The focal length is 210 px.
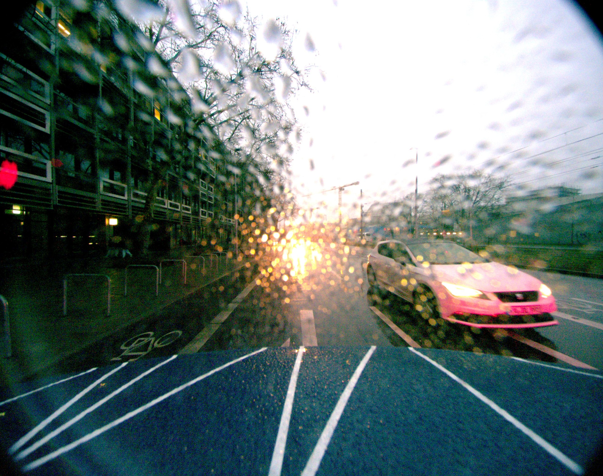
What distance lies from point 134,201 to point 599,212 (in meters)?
55.5

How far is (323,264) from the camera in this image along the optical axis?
12.4 meters

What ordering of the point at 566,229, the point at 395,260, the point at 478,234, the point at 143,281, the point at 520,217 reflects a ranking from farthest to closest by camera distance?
the point at 478,234
the point at 520,217
the point at 566,229
the point at 143,281
the point at 395,260

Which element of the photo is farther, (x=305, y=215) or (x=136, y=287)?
(x=305, y=215)

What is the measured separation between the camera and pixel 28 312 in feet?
15.8

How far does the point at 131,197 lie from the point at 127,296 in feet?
45.1

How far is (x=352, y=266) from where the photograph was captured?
11.5m

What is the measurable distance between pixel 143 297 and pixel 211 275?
376cm

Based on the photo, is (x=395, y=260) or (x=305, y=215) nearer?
(x=395, y=260)

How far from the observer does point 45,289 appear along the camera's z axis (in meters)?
6.95

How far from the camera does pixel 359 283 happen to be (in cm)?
743

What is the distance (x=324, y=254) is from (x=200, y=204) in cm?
1908

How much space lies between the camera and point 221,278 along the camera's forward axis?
924cm

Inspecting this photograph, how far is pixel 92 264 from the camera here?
12.6 metres

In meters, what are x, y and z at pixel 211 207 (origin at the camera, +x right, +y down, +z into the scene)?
(-15.37, -5.50, 35.86)

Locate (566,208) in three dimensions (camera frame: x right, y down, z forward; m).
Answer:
(40.80, -4.95, 32.69)

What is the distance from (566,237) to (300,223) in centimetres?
5217

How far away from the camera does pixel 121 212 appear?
656 inches

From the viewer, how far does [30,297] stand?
6.01 m

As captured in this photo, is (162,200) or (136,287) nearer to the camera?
(136,287)

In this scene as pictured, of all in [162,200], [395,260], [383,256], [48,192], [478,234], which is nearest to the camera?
[395,260]

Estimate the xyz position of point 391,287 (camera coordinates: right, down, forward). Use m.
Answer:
(2.07, 1.11, 4.95)

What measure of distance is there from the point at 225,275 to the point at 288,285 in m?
3.98
